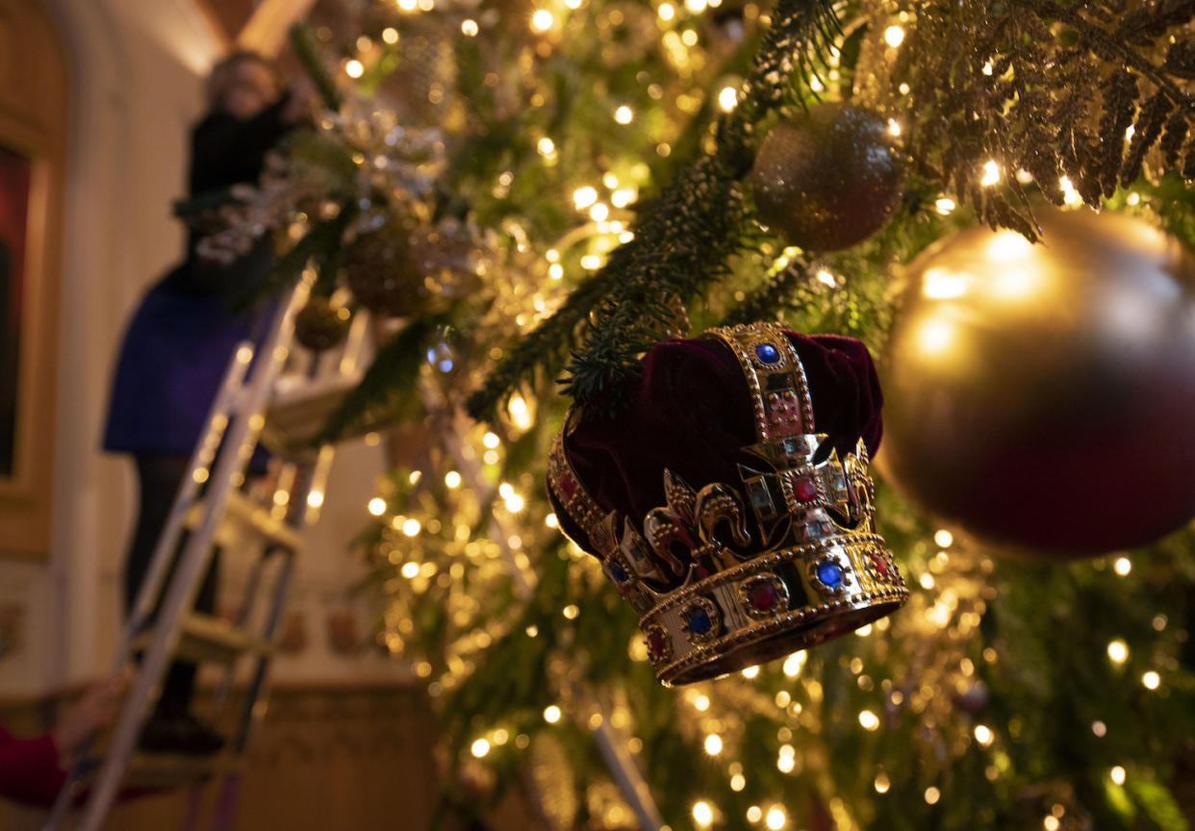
Between the person on stepladder at 195,347 and the ladder step at 166,769, which is further from where the shot was taken?

the person on stepladder

Give me the depth of point 594,393. (in metres)

around 1.50 meters

How far does point 962,437 lie from the point of view of this shot in metres?

around 1.80 meters

Could you work out the distance between point 962,437 and the person on stepladder at 195,347 in metres?

around 2.13 meters

